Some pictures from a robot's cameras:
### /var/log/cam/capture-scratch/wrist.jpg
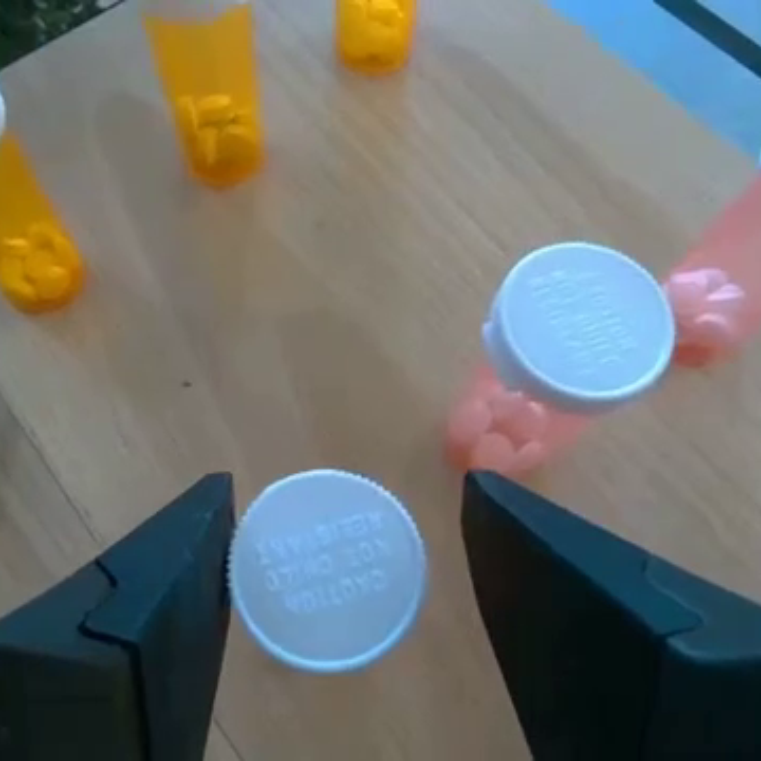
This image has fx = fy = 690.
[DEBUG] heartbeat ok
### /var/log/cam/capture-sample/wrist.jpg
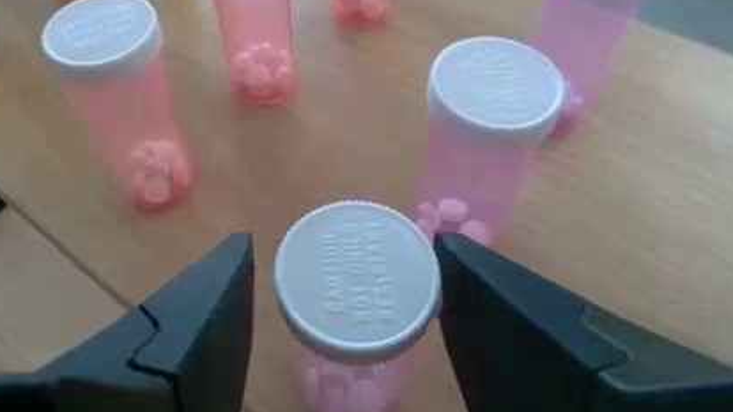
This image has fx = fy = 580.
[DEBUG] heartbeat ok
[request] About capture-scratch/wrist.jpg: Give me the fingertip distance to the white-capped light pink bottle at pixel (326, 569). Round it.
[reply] Approximately 2 centimeters.
